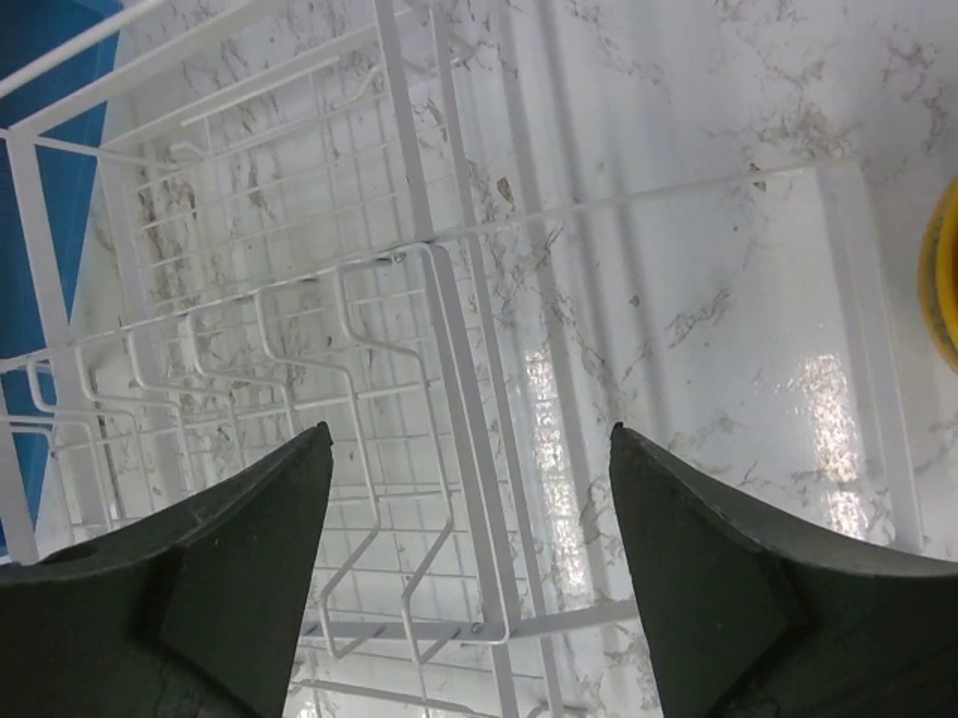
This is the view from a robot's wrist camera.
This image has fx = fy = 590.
Check whether the dish rack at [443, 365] sits less than 0.2 m away from the jaw tips. -> Yep.
